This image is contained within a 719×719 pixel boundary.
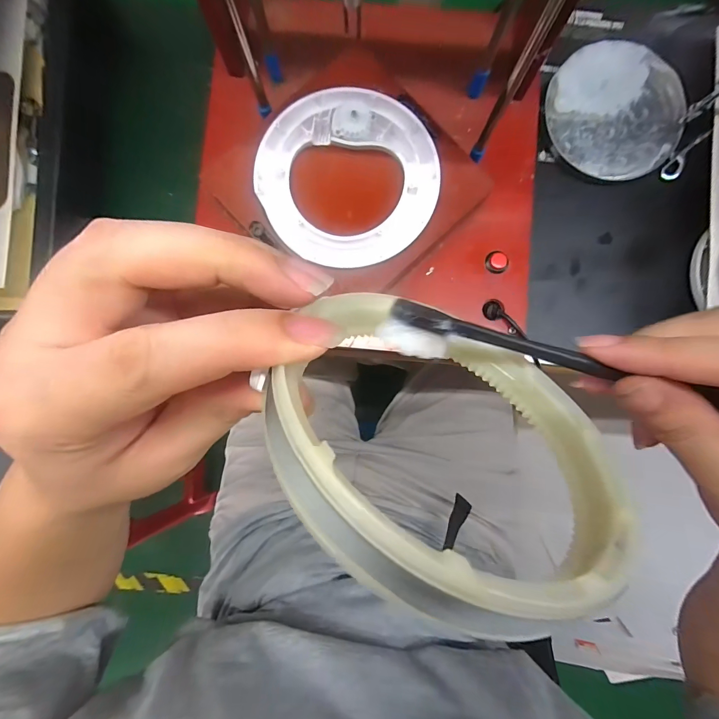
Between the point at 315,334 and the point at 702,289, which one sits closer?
the point at 315,334

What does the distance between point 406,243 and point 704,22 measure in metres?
0.40

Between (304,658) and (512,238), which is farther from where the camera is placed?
(512,238)

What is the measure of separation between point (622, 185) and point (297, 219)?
319 mm

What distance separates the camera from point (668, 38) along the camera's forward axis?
351 millimetres

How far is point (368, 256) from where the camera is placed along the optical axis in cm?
26.6

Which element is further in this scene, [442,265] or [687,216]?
[687,216]

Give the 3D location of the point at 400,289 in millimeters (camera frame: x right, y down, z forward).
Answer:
(33, -57, 293)

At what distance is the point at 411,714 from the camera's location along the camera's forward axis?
228 millimetres

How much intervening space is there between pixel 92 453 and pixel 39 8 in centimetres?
37.7

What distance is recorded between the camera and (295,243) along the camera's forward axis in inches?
10.61

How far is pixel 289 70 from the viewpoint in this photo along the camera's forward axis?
304 mm

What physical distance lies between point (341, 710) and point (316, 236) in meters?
0.31

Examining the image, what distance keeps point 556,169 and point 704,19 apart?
205 millimetres

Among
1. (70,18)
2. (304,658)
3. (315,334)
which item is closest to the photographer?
(315,334)

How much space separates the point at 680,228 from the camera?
0.34 meters

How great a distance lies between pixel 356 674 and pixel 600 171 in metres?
0.47

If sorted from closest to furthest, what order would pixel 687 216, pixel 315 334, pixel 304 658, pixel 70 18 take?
pixel 315 334, pixel 304 658, pixel 70 18, pixel 687 216

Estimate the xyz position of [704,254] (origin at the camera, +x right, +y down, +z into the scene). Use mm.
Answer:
(313, -95, 329)

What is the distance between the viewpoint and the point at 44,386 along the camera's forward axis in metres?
0.10

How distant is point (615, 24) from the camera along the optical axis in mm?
355

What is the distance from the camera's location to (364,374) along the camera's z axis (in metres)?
0.63

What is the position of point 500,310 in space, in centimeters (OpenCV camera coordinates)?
(11.6, -4.0, 29.9)
